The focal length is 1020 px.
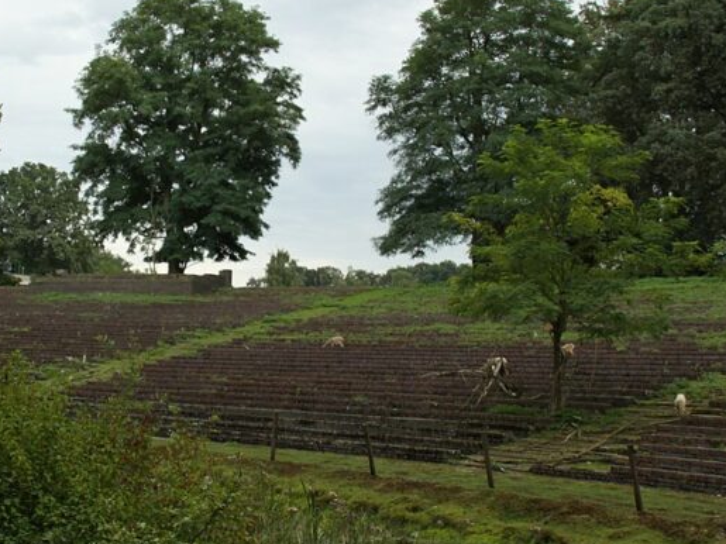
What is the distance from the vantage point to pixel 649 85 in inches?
2119

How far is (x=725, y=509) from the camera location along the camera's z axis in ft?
48.7

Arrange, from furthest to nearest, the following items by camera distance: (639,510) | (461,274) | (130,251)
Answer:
(130,251) > (461,274) > (639,510)

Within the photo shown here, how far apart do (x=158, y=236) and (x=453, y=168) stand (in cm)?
1812

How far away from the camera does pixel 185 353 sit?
3500 cm

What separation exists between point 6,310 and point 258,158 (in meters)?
21.0

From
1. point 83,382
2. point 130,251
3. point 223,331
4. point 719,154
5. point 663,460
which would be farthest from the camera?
point 130,251

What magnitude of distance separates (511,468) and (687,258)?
6.30 meters

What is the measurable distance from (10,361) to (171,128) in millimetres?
49065

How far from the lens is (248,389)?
1036 inches

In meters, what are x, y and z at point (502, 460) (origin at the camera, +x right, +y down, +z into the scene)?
(2.47, 3.39, 18.97)

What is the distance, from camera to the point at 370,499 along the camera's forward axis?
51.9ft

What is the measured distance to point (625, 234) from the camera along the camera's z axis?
2182 cm

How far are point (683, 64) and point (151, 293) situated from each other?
1172 inches

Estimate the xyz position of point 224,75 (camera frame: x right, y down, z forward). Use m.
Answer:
(-8.43, -12.03, 61.49)

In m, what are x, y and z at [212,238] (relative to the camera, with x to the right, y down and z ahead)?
(-8.94, -1.96, 59.82)

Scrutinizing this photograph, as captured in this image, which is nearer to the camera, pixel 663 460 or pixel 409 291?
pixel 663 460

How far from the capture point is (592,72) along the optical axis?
187 ft

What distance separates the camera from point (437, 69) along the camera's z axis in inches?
2213

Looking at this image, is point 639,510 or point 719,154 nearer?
point 639,510

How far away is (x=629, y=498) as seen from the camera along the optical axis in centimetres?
1569

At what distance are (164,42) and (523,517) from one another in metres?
51.5

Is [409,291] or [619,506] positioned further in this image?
[409,291]
